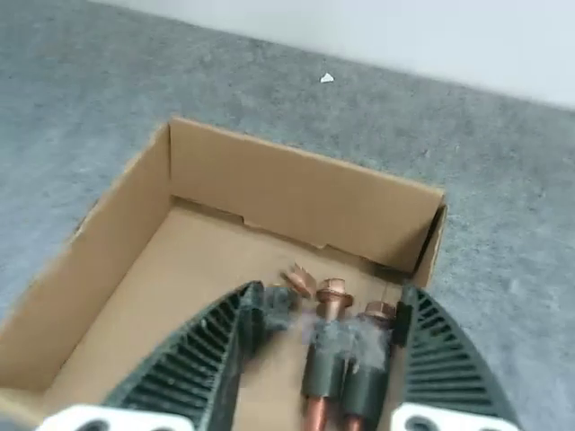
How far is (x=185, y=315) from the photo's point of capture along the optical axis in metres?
0.211

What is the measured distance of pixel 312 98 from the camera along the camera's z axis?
309mm

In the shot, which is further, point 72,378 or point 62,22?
point 62,22

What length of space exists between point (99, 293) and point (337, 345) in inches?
4.84

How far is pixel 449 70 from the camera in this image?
1.026ft

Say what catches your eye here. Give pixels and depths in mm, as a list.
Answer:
- cardboard box (296, 192): 214 mm

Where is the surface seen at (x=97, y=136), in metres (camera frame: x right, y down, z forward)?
(-0.143, -0.056, 0.291)

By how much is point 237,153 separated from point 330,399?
0.127 m

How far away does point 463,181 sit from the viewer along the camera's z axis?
0.261 meters

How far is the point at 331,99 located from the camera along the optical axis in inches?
12.15

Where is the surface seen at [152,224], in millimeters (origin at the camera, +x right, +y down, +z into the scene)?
(-84, 5, 236)

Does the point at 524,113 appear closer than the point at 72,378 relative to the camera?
No

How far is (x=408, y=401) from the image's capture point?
8.0cm

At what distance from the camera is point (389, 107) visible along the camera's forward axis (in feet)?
0.992

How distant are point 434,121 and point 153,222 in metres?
0.204

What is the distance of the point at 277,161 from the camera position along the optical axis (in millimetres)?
208

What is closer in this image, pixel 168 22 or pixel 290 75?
pixel 290 75

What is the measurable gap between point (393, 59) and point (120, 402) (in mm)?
315
